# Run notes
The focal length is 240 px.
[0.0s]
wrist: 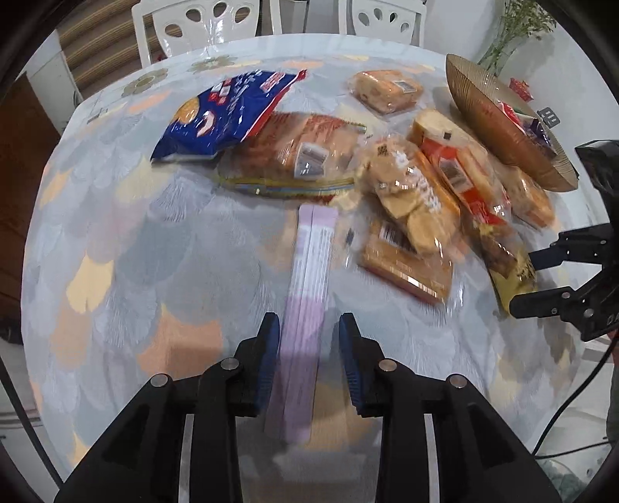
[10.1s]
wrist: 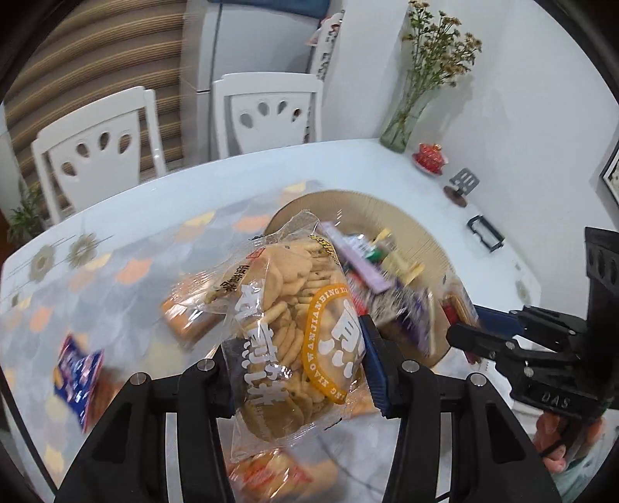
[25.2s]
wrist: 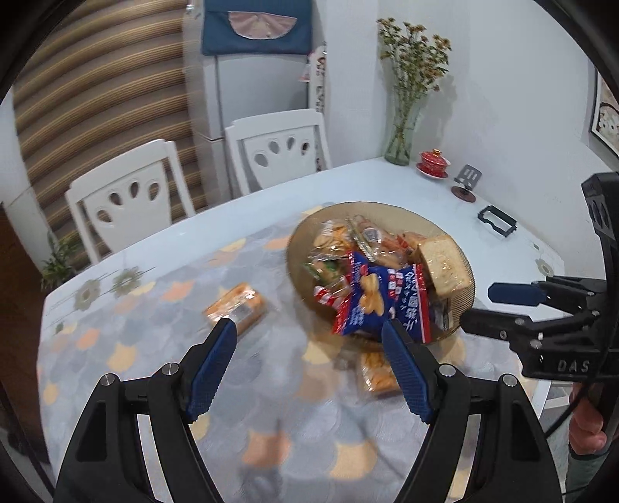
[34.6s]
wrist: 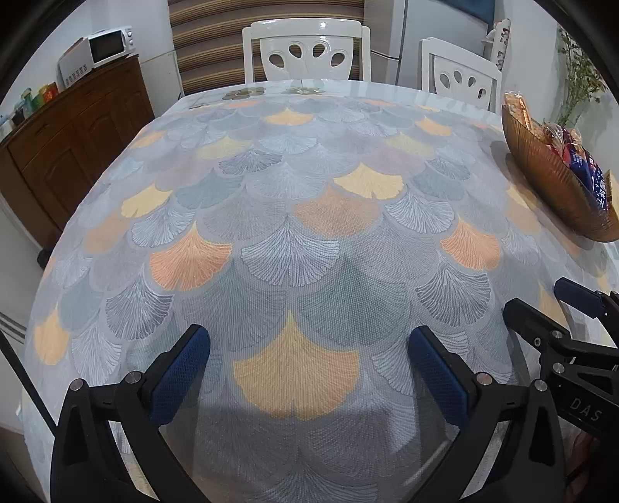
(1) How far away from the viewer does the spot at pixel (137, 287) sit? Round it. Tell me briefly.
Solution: 12 centimeters.
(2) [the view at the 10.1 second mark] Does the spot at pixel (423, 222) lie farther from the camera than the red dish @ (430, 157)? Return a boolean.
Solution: False
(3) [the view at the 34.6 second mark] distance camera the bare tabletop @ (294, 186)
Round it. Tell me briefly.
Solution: 17 centimeters, roughly.
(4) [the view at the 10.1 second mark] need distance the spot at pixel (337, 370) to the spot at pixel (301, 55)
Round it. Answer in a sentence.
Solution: It's about 125 centimeters.
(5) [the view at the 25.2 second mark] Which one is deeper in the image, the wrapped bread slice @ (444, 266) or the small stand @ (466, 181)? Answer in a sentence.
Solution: The small stand lies farther out.
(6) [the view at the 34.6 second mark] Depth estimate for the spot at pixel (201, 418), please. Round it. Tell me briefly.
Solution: Roughly 8 centimeters from the viewpoint.
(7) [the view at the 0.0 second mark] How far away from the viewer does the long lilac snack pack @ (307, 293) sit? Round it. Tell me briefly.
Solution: Somewhere near 13 centimeters.
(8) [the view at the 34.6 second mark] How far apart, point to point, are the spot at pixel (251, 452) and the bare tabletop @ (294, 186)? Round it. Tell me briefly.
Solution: Just about 17 centimeters.
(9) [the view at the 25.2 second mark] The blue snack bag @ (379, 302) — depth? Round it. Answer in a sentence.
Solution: It's 23 centimeters away.
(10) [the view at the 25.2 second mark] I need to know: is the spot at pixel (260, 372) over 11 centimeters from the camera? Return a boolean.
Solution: True
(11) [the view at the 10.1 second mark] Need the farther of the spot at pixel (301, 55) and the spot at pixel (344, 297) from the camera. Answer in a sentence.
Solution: The more distant is the spot at pixel (301, 55).
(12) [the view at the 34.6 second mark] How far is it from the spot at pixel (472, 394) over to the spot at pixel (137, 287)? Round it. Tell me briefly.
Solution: Straight line: 18 centimeters.
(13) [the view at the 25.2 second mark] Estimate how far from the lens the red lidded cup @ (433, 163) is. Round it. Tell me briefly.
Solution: 65 centimeters, roughly.
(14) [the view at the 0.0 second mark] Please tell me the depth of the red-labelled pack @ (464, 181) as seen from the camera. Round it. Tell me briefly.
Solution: Estimated at 12 centimeters.
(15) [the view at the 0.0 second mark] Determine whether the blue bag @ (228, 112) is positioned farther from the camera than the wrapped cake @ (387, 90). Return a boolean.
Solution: False
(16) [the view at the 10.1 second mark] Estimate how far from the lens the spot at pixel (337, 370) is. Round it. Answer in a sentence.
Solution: I'd say 8 centimeters.
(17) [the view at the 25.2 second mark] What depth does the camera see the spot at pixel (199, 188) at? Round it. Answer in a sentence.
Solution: It's 159 centimeters away.
